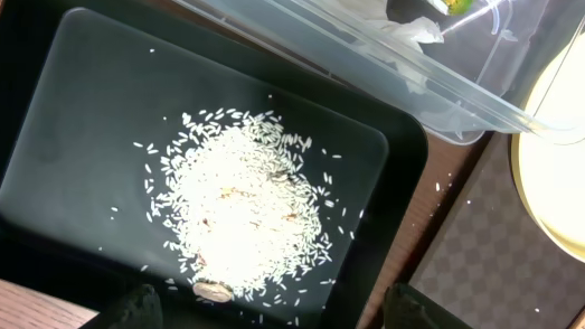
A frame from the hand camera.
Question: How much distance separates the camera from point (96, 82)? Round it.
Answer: 0.24 m

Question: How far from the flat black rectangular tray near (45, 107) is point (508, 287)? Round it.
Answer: 0.37 m

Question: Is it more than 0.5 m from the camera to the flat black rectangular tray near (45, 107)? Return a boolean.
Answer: false

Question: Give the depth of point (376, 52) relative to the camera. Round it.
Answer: 0.18 m

